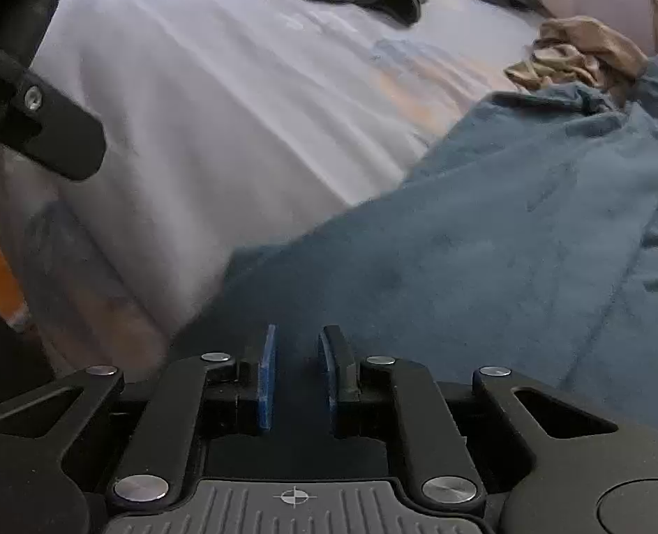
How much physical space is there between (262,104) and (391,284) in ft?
0.383

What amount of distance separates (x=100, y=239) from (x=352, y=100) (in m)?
0.155

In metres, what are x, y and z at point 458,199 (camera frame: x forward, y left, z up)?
(0.233, -0.060, 0.030)

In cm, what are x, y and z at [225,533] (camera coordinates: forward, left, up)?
(5.2, 1.1, -3.0)

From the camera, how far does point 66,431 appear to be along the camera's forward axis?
6.5cm

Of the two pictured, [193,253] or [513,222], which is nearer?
[193,253]

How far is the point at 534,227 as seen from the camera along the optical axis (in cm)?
23.2

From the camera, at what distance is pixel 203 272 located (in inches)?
7.37

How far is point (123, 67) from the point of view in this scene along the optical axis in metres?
0.234

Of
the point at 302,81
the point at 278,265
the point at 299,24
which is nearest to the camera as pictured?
the point at 278,265

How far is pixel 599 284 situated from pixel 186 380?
0.194m

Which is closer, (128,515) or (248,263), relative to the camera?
(128,515)

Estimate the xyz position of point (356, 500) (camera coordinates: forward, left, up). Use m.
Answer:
(0.059, -0.004, -0.028)

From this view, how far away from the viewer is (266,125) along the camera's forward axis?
235 millimetres

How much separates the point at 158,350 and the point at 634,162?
1.066ft

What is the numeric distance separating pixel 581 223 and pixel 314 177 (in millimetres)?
136

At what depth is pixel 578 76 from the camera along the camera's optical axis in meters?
0.433

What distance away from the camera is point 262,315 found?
0.171 metres

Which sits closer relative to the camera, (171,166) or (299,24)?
(171,166)

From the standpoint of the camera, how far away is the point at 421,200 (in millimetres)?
226

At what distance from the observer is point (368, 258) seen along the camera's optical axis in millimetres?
192

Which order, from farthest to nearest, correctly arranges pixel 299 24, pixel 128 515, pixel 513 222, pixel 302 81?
pixel 299 24
pixel 302 81
pixel 513 222
pixel 128 515

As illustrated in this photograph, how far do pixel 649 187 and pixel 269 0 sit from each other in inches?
11.81
